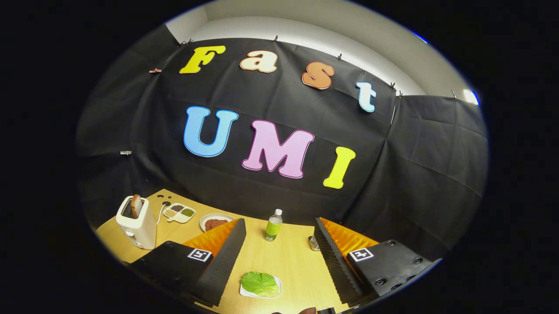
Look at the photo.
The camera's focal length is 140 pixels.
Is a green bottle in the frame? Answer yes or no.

yes

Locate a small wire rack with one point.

No small wire rack in view, so I can't say.

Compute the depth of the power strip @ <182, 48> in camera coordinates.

I don't see a power strip.

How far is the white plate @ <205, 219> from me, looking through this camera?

That's 60.8 centimeters.

